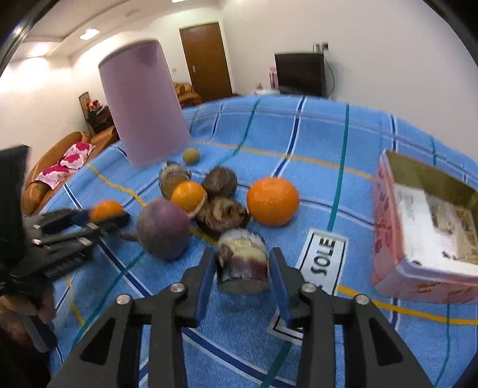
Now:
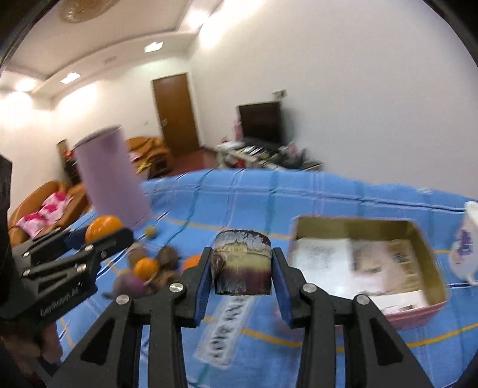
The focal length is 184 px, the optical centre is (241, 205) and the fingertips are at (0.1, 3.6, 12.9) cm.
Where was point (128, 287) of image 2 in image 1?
[161, 221]
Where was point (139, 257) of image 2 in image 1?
[180, 181]
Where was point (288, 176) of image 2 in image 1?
[362, 110]
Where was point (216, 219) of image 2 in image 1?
[277, 144]
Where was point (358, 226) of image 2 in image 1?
[437, 179]
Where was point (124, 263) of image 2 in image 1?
[158, 190]
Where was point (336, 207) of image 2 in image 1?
[413, 154]
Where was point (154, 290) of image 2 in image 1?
[202, 226]
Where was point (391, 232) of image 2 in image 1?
[458, 197]
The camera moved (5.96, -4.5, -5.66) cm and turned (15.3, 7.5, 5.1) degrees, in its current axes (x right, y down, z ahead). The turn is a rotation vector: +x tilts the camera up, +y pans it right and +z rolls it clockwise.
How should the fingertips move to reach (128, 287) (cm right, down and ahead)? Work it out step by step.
Match in image 1: (161, 221)
Lens distortion: too large to triangulate
Depth ≈ 16.6 cm
Right of the camera ≈ -12.8 cm
Down from the camera ≈ 9.3 cm
From the fingertips = (right, down, depth) − fingertips = (-12.8, 9.3, 16.6) − (0.1, 3.6, 12.9) = (-12.9, 5.7, 3.7) cm
Is that point where the fingertips would close? no
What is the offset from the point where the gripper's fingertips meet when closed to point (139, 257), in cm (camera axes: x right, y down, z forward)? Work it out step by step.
Match in image 1: (180, 181)
Lens distortion: too large to triangulate
Depth ≈ 23.6 cm
Right of the camera ≈ -15.0 cm
Down from the camera ≈ 7.7 cm
From the fingertips = (right, down, depth) − fingertips = (-15.0, 7.7, 23.6) − (0.1, 3.6, 12.9) = (-15.1, 4.1, 10.7) cm
Is that point where the fingertips would close? no
